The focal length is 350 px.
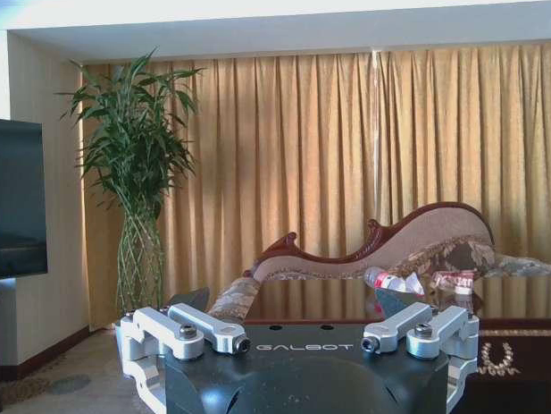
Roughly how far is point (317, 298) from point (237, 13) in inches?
75.10

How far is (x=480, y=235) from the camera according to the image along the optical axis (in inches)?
90.09

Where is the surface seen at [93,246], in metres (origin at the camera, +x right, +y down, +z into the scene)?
(-1.570, 0.340, 3.011)

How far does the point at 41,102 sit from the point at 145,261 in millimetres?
1414

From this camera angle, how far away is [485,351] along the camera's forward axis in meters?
0.803

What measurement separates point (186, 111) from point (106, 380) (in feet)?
6.373

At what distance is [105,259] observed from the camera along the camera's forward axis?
302.7 centimetres

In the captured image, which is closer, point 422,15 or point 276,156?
point 422,15

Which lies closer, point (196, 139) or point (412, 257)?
point (412, 257)

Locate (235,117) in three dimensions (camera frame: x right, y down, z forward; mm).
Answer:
(-340, -755, 2991)

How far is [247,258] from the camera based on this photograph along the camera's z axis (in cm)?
297.7

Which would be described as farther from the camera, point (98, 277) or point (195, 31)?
point (98, 277)

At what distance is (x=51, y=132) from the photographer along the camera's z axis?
267.4cm

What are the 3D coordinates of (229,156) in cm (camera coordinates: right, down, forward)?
(-38.6, -43.1, 299.4)

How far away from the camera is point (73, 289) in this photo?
285.5 cm

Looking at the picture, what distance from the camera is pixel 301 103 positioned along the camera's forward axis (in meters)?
2.966

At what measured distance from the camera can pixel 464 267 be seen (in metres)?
2.057

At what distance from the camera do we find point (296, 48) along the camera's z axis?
2783 mm

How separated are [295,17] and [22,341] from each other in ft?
9.059

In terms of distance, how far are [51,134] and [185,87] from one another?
1.102 meters

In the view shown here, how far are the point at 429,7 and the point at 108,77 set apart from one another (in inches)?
98.43
